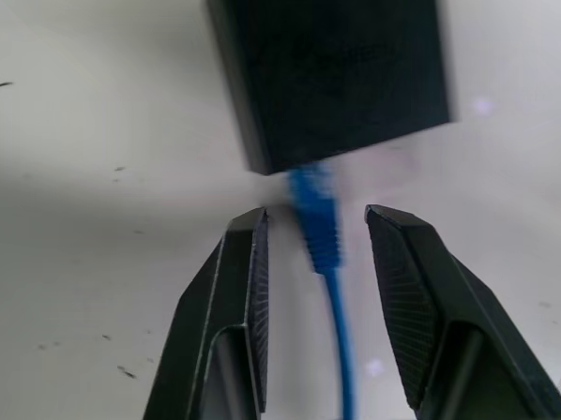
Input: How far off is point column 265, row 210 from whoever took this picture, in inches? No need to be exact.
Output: 4 inches
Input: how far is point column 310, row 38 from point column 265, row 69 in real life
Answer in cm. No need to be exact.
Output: 1 centimetre
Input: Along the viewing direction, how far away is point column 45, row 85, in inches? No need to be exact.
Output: 3 inches
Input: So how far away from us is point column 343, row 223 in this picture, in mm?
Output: 104 millimetres
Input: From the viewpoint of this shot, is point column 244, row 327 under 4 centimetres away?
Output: no
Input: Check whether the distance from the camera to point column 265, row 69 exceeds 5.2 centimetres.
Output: yes
